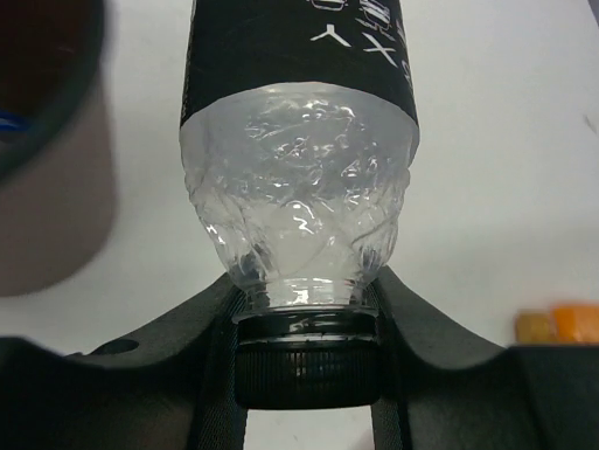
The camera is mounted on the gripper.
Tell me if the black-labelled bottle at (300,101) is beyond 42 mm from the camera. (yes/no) Yes
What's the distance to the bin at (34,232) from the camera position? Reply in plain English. 254 mm.
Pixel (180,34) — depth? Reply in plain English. Somewhere near 487 mm.
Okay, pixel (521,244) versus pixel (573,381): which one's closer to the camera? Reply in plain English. Pretty sure it's pixel (573,381).
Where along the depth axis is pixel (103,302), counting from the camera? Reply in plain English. I'd say 394 mm.
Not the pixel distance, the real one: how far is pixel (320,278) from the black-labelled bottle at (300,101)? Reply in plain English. That's roughly 40 mm.
